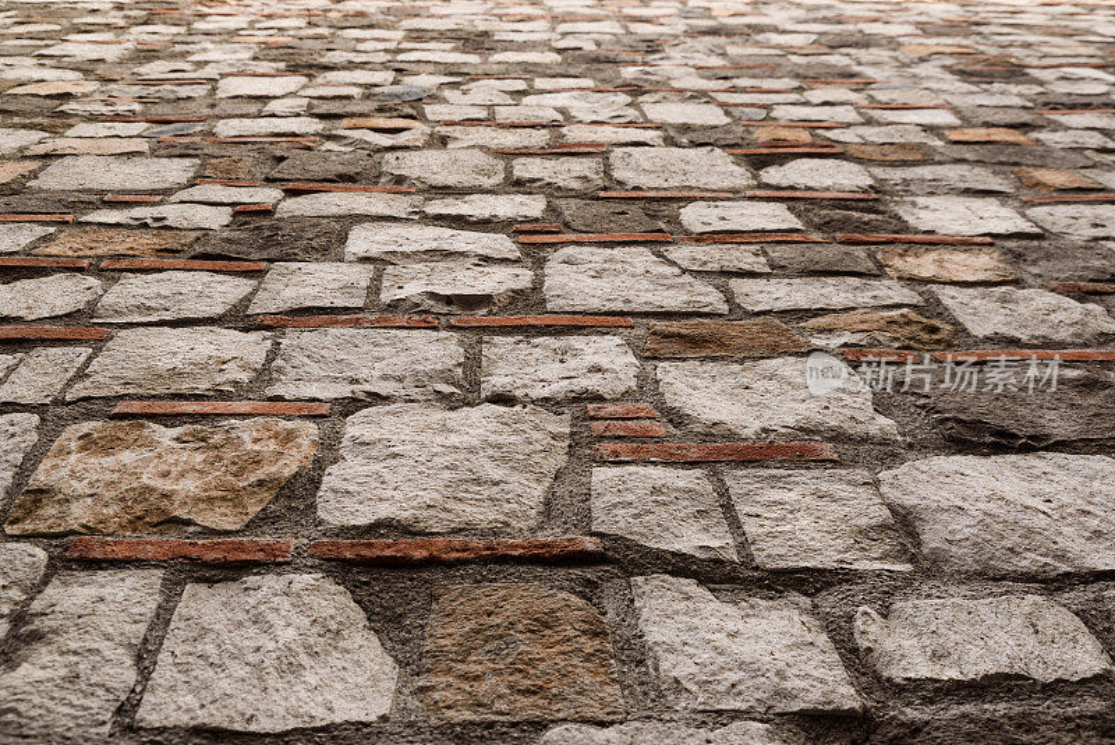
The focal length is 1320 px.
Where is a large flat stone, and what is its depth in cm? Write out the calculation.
Pixel: (269, 659)
Edges: (155, 667), (386, 653)
Size in pixels = √((386 − 155)² + (667 − 653)²) = 231 px
True size ≈ 20.5 cm
Depth = focal length × true size ÷ size in pixels = 1320 × 20.5 ÷ 231 = 117.1 cm
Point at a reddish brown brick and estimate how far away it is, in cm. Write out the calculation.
Pixel: (457, 551)
Edges: (310, 551), (602, 551)
Size in pixels = 602 − 310 = 292 px
True size ≈ 28.4 cm
Depth = focal length × true size ÷ size in pixels = 1320 × 28.4 ÷ 292 = 128.4 cm
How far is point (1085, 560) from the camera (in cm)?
129.9
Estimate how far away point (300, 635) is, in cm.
119.1
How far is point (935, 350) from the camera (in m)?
1.67
